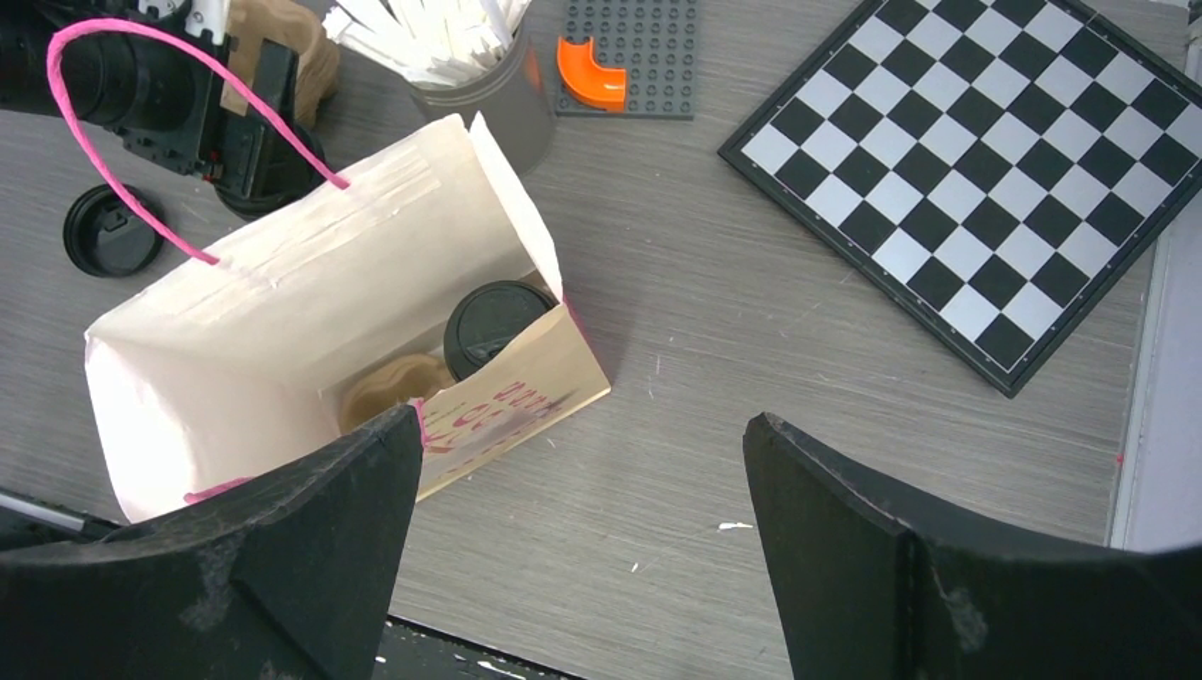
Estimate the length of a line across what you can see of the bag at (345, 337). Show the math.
Real span ≈ 22.8 cm
Endpoints: (100, 436), (554, 255)
Span in pixels = √((554 - 100)² + (436 - 255)²) = 489 px
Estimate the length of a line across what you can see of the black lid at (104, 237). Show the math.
Real span ≈ 8.9 cm
Endpoints: (72, 207), (139, 270)
Span in pixels = √((139 - 72)² + (270 - 207)²) = 92 px
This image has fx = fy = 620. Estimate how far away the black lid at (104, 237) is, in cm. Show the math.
Distance = focal length · real span / span in pixels = 620 · 8.9 / 92 = 60.0 cm
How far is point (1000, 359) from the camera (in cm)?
49.2
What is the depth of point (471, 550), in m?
0.521
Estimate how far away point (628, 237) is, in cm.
55.4
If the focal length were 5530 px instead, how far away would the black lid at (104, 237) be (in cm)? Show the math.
Distance = focal length · real span / span in pixels = 5530 · 8.9 / 92 = 535.0 cm
